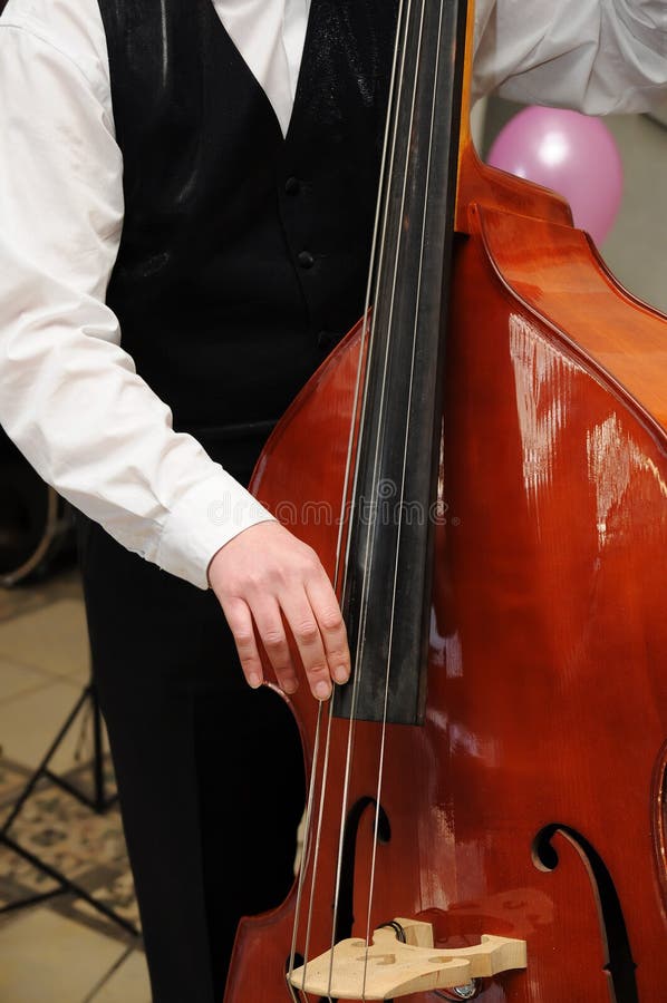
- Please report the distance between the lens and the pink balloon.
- About 2.70 m
